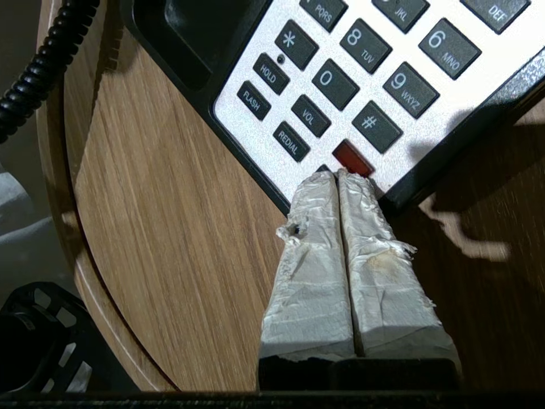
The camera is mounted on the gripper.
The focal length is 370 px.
Along the camera's viewing axis, the point at (196, 40) is 171 mm out.
Measured in 3D, the distance from the point at (62, 294) to the point at (212, 30) is 465 mm.
The point at (47, 244) appears at a camera distance of 551 mm.
Measured point to point, the point at (47, 244) and the point at (196, 40) are 496 mm apart.
As for the point at (212, 30) and the point at (62, 294), the farther away is the point at (62, 294).
The z-distance from the camera to the point at (26, 308) is 488 mm.
Given the point at (491, 235) and the point at (34, 200), the farther one from the lens is the point at (34, 200).
